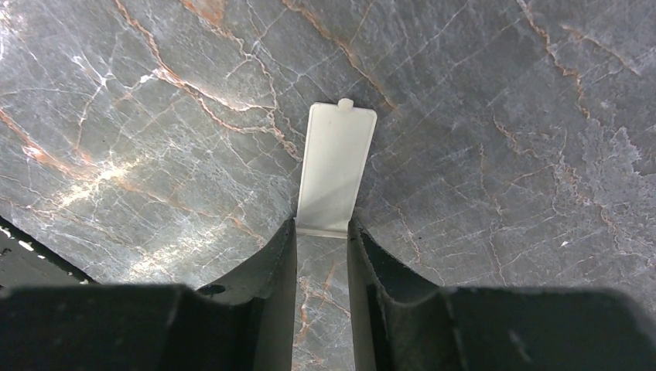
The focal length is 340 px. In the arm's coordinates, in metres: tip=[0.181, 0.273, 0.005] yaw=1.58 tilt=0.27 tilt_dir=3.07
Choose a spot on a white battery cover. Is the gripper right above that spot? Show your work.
White battery cover: pixel (334, 166)
Spot straight below the gripper: (322, 222)
Offset right in the picture ≈ 0.005 m
Offset up in the picture ≈ 0.030 m
Picture right, in the arm's axes = (cos(yaw), sin(yaw)) = (cos(1.58), sin(1.58)) = (-0.009, 1.000)
Picture up, in the arm's axes = (-sin(yaw), cos(yaw)) = (-1.000, -0.009)
Move = offset right * picture right + offset up * picture up = 0.005 * (-0.009, 1.000) + 0.030 * (-1.000, -0.009) = (-0.030, 0.005) m
Goal = tip + move = (0.181, 0.273) + (-0.030, 0.005) = (0.151, 0.278) m
Length of the move = sqrt((-0.030)^2 + 0.005^2) = 0.030 m
Lined up (within 0.02 m)? 0.030 >= 0.02, so no
